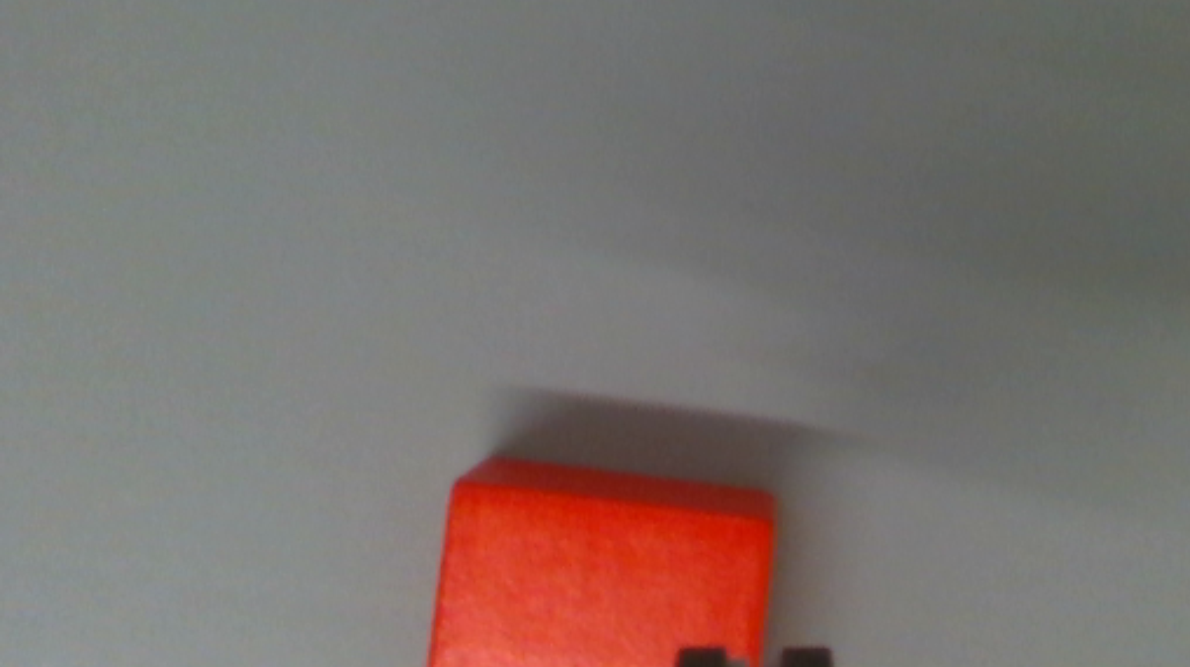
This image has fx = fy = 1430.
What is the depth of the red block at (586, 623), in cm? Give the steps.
Actual size ≈ 4.3 cm
Edge pixels: (436, 605), (759, 645)
Size in pixels = √((759 − 436)² + (645 − 605)²) = 325 px
Depth = focal length × actual size / size in pixels = 1430 × 4.3 / 325 = 18.9 cm
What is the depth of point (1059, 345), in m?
0.211
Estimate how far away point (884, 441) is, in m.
0.211
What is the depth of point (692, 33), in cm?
21.3
